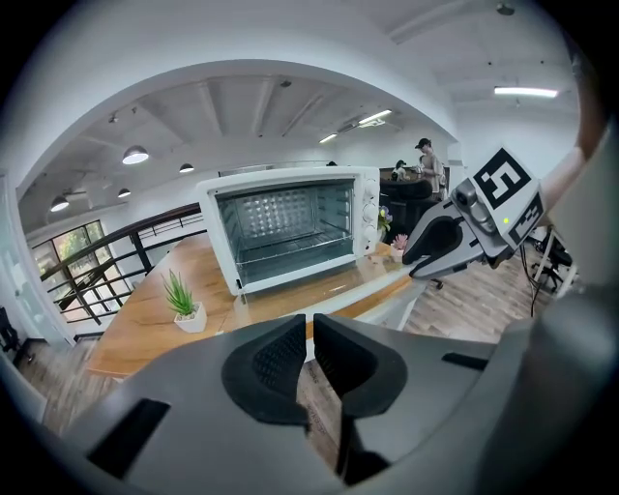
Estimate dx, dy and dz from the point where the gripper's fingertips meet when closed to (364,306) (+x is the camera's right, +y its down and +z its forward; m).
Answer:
(0.107, 0.074, 0.163)

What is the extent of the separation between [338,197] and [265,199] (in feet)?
0.828

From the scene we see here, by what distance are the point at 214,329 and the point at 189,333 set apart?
0.195ft

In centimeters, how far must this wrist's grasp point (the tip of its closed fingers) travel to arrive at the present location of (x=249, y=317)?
23.0

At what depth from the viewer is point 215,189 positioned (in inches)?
8.67

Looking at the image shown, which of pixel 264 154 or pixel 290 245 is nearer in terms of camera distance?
pixel 290 245

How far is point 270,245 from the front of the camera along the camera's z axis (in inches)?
20.28

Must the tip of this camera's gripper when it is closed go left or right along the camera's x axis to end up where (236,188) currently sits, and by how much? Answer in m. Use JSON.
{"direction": "left", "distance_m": 0.136}

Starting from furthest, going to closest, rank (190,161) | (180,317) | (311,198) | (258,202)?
1. (190,161)
2. (311,198)
3. (258,202)
4. (180,317)

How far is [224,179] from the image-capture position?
8.69 inches

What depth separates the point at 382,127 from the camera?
402.9cm

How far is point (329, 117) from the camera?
378.5 centimetres

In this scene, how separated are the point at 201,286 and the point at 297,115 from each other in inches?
200.75

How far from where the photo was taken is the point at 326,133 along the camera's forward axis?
5.103 metres

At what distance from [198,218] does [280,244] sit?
567.4 centimetres

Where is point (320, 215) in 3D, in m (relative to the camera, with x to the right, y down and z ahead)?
(0.049, -0.114, 0.549)

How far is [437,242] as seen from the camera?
6.93 inches

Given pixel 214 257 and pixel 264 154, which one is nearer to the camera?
pixel 214 257

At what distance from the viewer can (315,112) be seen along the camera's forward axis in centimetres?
349.7

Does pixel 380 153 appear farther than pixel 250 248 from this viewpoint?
Yes

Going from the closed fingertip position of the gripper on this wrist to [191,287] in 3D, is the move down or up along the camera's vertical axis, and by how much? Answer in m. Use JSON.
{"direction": "down", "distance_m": 0.077}

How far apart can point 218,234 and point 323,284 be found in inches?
10.25

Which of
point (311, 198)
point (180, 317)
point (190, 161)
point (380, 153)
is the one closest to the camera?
point (180, 317)

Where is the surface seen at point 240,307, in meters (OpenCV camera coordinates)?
(-0.152, 0.143, 0.296)

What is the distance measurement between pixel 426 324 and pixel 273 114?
5.543 m

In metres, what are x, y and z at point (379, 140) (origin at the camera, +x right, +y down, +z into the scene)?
(2.656, -3.859, 4.387)

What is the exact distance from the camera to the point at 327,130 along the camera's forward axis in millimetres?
4678
